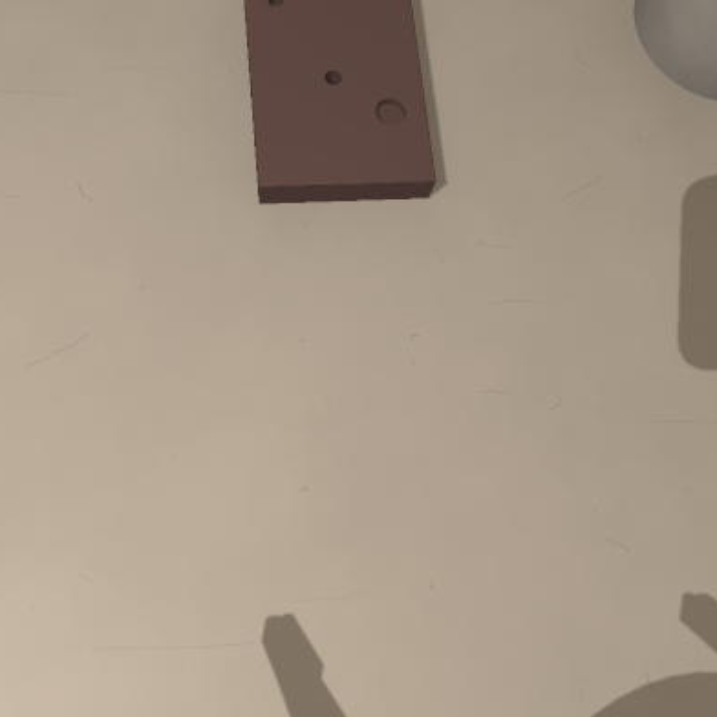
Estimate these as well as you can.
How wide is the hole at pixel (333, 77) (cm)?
0.6 cm
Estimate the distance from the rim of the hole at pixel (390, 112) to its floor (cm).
0.3 cm
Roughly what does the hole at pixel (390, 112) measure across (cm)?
1.0 cm
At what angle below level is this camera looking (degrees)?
74 deg
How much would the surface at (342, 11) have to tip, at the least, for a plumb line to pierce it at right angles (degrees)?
0 deg
